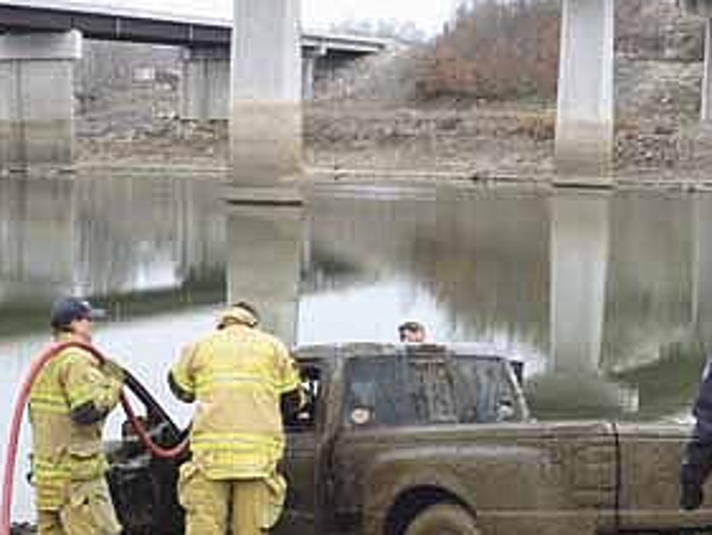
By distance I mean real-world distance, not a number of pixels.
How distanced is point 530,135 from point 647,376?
5952 cm

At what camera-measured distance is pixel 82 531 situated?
7.82 metres

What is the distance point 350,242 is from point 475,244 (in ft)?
10.6

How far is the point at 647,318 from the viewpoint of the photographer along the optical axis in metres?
25.8

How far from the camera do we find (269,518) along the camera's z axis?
8112mm

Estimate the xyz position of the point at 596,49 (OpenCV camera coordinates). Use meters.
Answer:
(9.99, -9.03, 66.22)

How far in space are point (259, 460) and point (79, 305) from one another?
4.01 feet

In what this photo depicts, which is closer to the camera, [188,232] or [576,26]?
[188,232]

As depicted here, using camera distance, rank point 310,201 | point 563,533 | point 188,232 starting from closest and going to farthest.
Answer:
point 563,533
point 188,232
point 310,201

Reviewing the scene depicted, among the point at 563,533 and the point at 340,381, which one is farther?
the point at 340,381

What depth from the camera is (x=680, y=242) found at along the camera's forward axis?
40.3 metres

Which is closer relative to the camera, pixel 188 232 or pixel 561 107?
pixel 188 232

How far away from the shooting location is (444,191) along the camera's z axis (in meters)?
65.1

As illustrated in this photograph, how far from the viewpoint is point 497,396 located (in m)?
8.93

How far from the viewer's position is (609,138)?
2611 inches

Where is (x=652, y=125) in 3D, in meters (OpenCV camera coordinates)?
(14.59, -6.95, 78.38)

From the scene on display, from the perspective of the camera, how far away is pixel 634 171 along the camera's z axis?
237 feet

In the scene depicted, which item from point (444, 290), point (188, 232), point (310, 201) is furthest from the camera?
point (310, 201)

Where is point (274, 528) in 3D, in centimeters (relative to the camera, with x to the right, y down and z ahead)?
(-47, 150, 887)

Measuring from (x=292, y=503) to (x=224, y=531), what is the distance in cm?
66

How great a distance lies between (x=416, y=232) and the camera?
4241 cm

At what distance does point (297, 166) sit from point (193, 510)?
4397 centimetres

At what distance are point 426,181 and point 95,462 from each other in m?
66.7
